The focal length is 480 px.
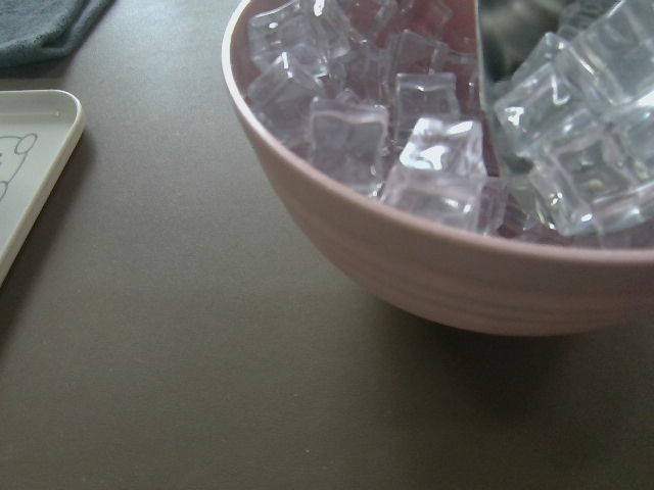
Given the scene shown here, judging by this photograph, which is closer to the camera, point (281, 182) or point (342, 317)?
point (281, 182)

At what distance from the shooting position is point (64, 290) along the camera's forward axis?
24.1cm

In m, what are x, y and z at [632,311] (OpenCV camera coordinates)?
(0.074, 0.016, 0.115)

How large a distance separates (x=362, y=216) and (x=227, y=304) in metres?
0.137

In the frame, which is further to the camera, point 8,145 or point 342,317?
point 8,145

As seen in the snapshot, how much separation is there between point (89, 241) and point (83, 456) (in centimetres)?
11.3

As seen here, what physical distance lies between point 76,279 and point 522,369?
0.716 feet

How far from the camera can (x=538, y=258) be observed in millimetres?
93

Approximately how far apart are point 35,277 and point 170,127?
4.69 inches

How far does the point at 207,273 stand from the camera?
0.783ft

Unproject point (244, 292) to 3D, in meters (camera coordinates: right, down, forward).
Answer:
(-0.040, 0.022, 0.230)

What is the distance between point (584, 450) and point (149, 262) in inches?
8.33

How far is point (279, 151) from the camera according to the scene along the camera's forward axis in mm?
113

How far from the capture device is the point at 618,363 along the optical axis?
194 mm

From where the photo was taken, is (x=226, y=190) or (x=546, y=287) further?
(x=226, y=190)

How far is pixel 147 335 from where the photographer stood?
0.732ft

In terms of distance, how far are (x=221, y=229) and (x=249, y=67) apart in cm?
10.4

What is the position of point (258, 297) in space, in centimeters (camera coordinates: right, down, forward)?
(-3.3, 2.4, 22.8)

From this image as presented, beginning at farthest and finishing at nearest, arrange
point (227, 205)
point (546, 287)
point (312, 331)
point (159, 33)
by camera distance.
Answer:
point (159, 33) > point (227, 205) > point (312, 331) > point (546, 287)

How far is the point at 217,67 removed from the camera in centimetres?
33.0

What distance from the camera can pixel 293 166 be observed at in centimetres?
11.1

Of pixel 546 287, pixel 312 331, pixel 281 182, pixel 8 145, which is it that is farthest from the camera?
pixel 8 145

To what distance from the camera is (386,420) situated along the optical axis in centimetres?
19.1
